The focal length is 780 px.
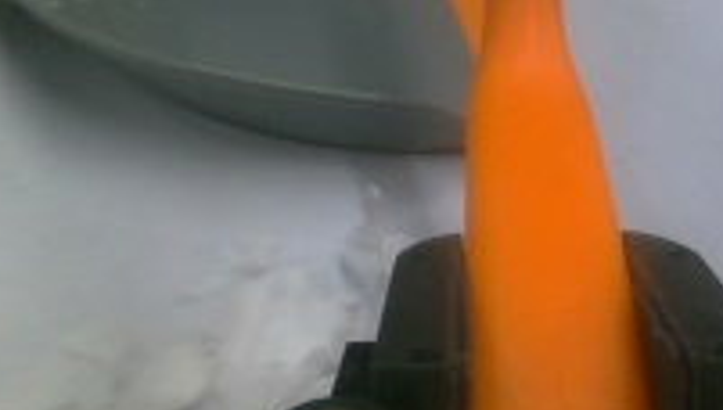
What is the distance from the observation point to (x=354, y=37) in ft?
0.851

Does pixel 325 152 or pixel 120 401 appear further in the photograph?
pixel 325 152

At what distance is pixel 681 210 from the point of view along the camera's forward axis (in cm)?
20.8

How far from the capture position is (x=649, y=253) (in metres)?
0.096

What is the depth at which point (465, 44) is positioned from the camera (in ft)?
0.827

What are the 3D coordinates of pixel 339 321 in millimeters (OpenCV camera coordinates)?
(-4, 27, 183)

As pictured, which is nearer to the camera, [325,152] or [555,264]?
[555,264]

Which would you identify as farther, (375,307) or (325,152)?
(325,152)

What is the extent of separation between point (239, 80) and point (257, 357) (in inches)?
2.84

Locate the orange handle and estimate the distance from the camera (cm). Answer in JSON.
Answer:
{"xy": [548, 185], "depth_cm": 9.0}

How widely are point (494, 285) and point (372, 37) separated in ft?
0.598

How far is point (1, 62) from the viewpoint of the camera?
9.96 inches

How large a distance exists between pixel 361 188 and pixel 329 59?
5.6 cm

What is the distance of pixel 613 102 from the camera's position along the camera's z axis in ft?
0.796

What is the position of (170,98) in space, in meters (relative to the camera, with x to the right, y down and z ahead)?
(-0.053, -0.030, 0.235)

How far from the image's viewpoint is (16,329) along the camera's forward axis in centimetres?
18.3

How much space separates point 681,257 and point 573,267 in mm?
17

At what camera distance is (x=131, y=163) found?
22.1 centimetres
